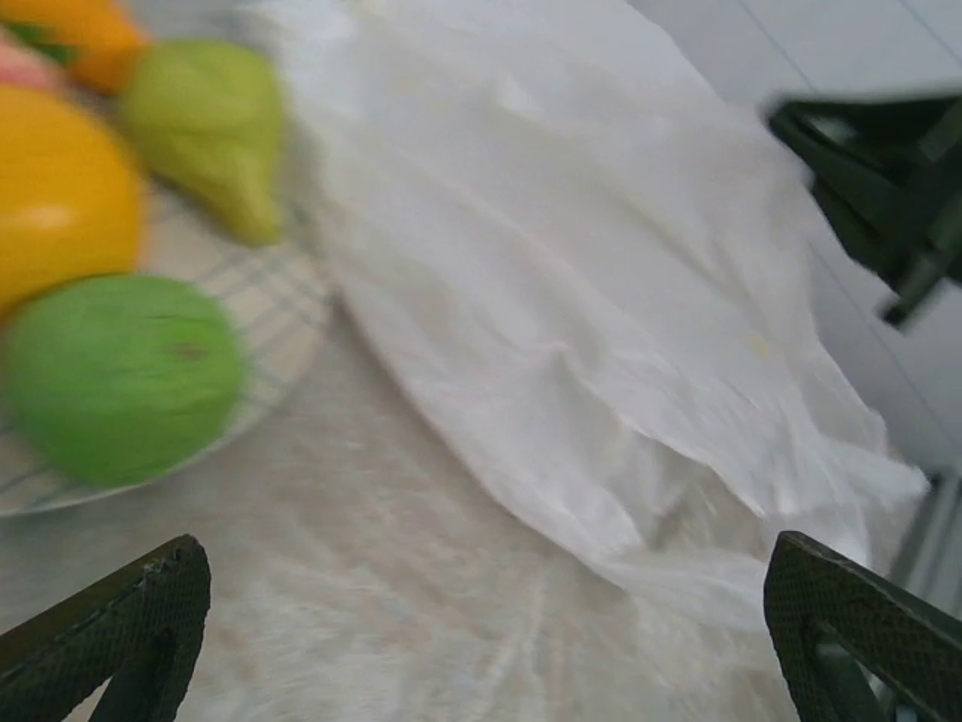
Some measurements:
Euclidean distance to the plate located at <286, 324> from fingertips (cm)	20.8
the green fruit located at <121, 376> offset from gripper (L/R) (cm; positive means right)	-10.4
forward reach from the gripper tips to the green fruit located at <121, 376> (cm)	7.6
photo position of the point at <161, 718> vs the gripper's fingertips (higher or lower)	lower
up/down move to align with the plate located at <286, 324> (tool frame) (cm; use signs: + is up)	-3.7
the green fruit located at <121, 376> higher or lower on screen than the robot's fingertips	higher
